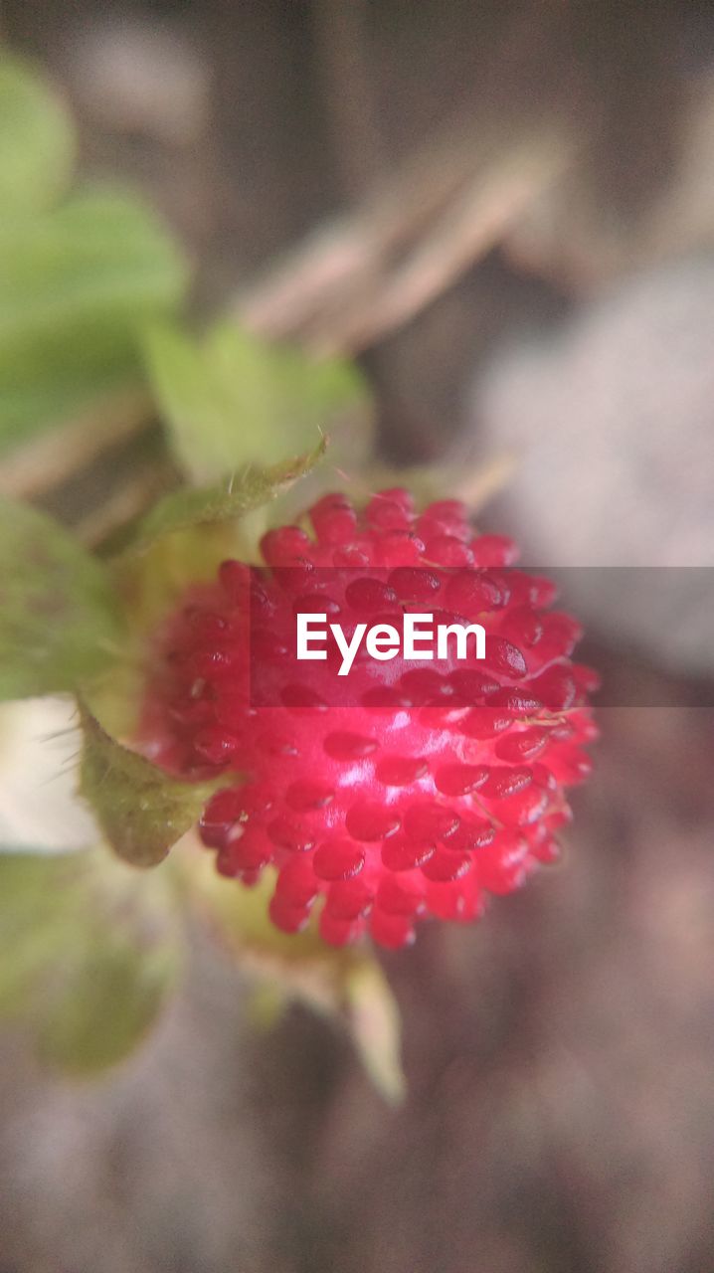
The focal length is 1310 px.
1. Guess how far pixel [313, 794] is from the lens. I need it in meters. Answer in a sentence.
The depth of pixel [313, 794] is 0.035 m.
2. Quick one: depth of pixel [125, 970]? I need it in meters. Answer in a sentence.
Pixel [125, 970] has a depth from the camera of 0.051 m.
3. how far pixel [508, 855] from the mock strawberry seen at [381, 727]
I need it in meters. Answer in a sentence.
In the real scene, pixel [508, 855] and the mock strawberry seen at [381, 727] are separated by 0.006 m, point to point.
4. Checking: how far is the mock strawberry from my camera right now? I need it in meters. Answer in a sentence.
From the lens, the mock strawberry is about 0.035 m away.
